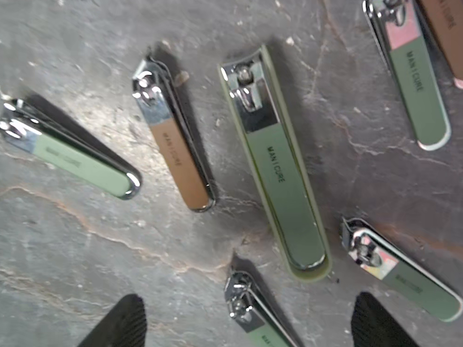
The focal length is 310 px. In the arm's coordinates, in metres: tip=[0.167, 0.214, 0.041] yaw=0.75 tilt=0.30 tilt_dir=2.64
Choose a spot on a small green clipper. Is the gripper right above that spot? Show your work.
Small green clipper: pixel (266, 329)
Going straight down, the gripper lands at: (259, 256)
Offset right in the picture ≈ 0.004 m
Offset up in the picture ≈ -0.024 m
Picture right, in the arm's axes = (cos(yaw), sin(yaw)) = (cos(0.75), sin(0.75)) = (0.732, 0.682)
Picture up, in the arm's axes = (-sin(yaw), cos(yaw)) = (-0.682, 0.732)
Move = offset right · picture right + offset up · picture up = 0.004 · (0.732, 0.682) + (-0.024) · (-0.682, 0.732) = (0.019, -0.015) m
New position = tip + move = (0.167, 0.214) + (0.019, -0.015) = (0.186, 0.199) m
Distance to move = √(0.019² + (-0.015)²) = 0.024 m
Lined up (within 0.02 m)? 0.024 ≥ 0.02, so no
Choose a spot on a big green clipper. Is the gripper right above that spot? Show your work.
Big green clipper: pixel (277, 165)
Going straight down, the gripper lands at: (259, 256)
Offset right in the picture ≈ 0.006 m
Offset up in the picture ≈ 0.039 m
Picture right, in the arm's axes = (cos(yaw), sin(yaw)) = (cos(0.75), sin(0.75)) = (0.732, 0.682)
Picture up, in the arm's axes = (-sin(yaw), cos(yaw)) = (-0.682, 0.732)
Move = offset right · picture right + offset up · picture up = 0.006 · (0.732, 0.682) + 0.039 · (-0.682, 0.732) = (-0.022, 0.033) m
New position = tip + move = (0.167, 0.214) + (-0.022, 0.033) = (0.145, 0.247) m
Distance to move = √((-0.022)² + 0.033²) = 0.040 m
Lined up (within 0.02 m)? 0.040 ≥ 0.02, so no
